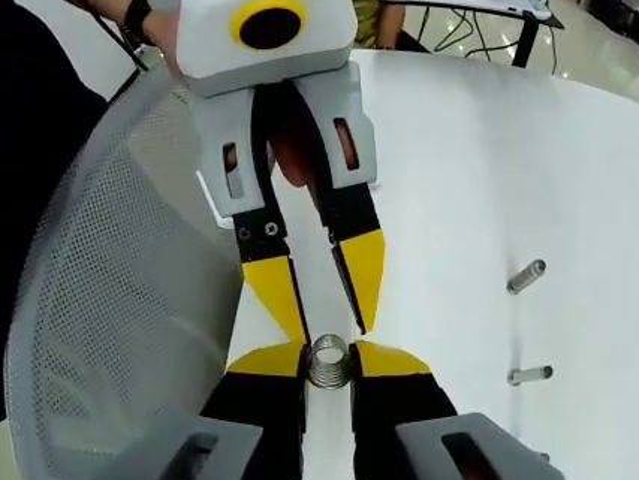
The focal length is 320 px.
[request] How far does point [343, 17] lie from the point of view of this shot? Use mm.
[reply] 98 mm or so.
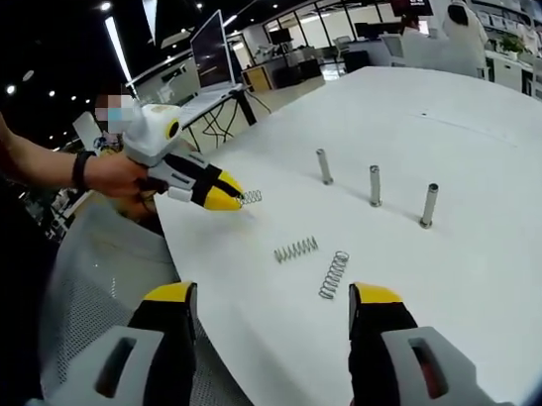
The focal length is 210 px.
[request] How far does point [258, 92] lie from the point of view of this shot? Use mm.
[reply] 4775 mm or so.
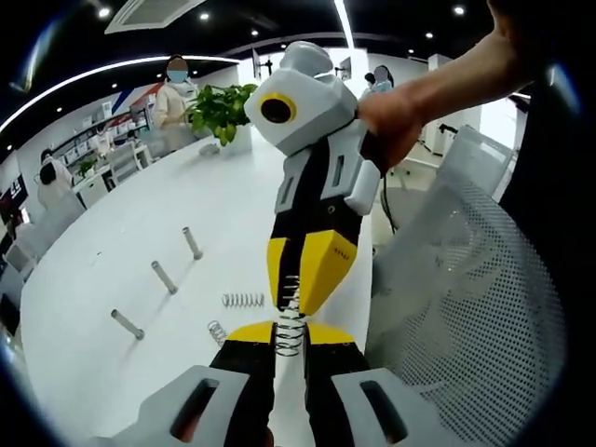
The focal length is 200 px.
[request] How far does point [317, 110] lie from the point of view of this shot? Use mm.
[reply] 116 mm or so.
